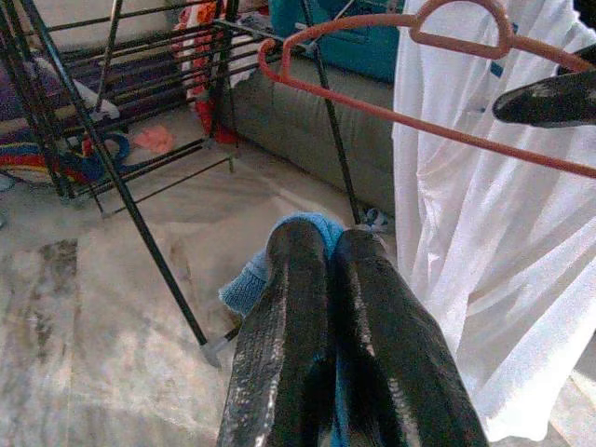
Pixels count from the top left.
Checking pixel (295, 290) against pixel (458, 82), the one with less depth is pixel (295, 290).
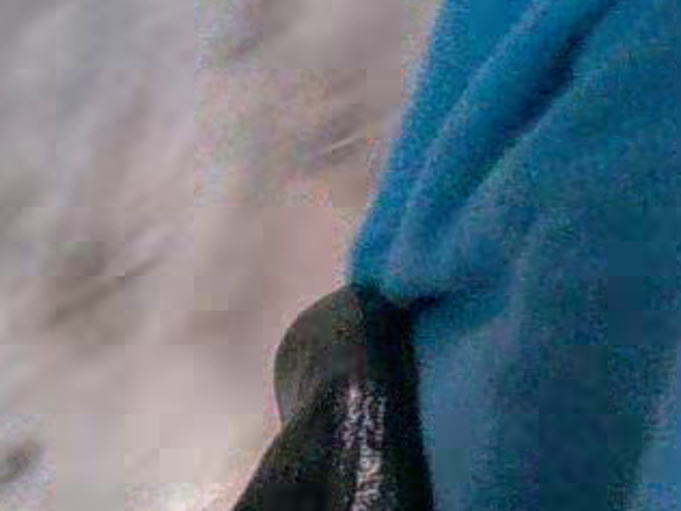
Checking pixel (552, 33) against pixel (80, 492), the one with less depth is pixel (552, 33).
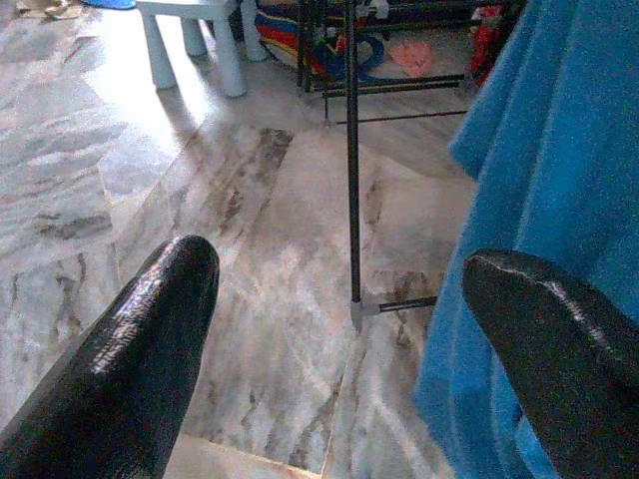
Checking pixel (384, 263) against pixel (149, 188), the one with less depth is pixel (384, 263).
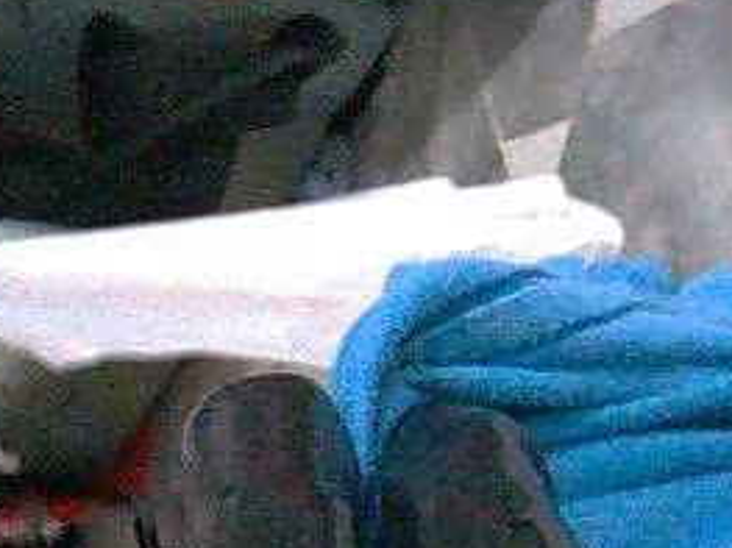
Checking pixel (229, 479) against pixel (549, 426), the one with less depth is pixel (229, 479).
